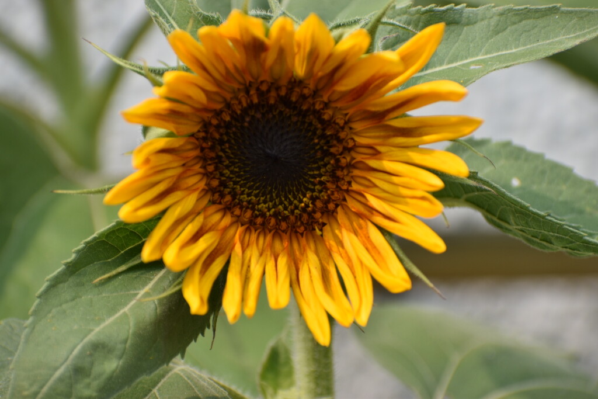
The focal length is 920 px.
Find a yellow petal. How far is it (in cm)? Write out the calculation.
Position in the image: (416, 131)
Endpoints: (353, 137), (480, 122)
Size in the image = sqrt((480 - 353)^2 + (137 - 122)^2) = 128 px
Physical size: about 4.9 cm
Depth = focal length * physical size / size in the image = 920 * 4.9 / 128 = 35.2 cm
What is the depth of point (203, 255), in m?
0.354
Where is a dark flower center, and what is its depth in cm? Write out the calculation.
Position in the image: (277, 156)
Endpoints: (225, 106), (334, 210)
Size in the image = sqrt((334 - 225)^2 + (210 - 106)^2) = 151 px
Physical size: about 6.5 cm
Depth = focal length * physical size / size in the image = 920 * 6.5 / 151 = 39.6 cm
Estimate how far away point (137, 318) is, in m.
0.341
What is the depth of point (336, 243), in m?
0.381
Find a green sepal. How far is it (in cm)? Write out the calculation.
Position in the image: (138, 68)
Endpoints: (86, 41), (180, 68)
Size in the image = sqrt((180 - 86)^2 + (68 - 41)^2) = 98 px
Physical size: about 3.6 cm
Depth = focal length * physical size / size in the image = 920 * 3.6 / 98 = 33.8 cm
